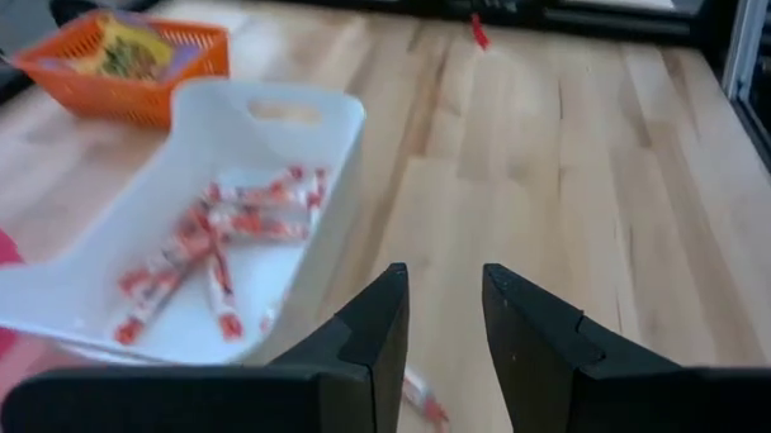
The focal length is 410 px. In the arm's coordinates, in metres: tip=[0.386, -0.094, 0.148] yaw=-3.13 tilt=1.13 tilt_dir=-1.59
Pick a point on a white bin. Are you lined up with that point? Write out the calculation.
White bin: pixel (64, 301)
Spot straight below the gripper: below the image
Gap right in the image ≈ -0.189 m
Gap up in the image ≈ 0.055 m
Image right, in the arm's axes = (cos(yaw), sin(yaw)) = (cos(-3.13), sin(-3.13)) = (-1.000, -0.012)
Image up, in the arm's axes = (-sin(yaw), cos(yaw)) = (0.012, -1.000)
Move = gap right × image right + gap up × image up = -0.189 × (-1.000, -0.012) + 0.055 × (0.012, -1.000) = (0.190, -0.053) m
New position = tip + move = (0.386, -0.094) + (0.190, -0.053) = (0.576, -0.147) m
Length of the move = √(0.190² + (-0.053)²) = 0.197 m
Lined up (within 0.02 m)? 0.197 ≥ 0.02, so no
